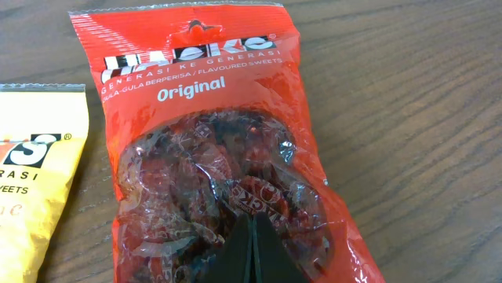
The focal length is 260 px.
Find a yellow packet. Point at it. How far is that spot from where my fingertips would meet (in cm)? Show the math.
Where the fingertips would meet: pixel (248, 233), depth ≈ 9.5 cm
Yellow packet: pixel (44, 126), depth ≈ 12.3 cm
Forward = object depth − fingertip depth = 12.3 − 9.5 = 2.8 cm
Right of the fingertips ≈ -10.0 cm
Down from the fingertips ≈ -4.1 cm
Straight-line distance = √(forward² + right² + down²) = √(2.8² + (-10.0)² + (-4.1)²) = 11.2 cm
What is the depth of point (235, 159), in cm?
10.5
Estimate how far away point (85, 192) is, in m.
0.130
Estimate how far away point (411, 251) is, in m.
0.121
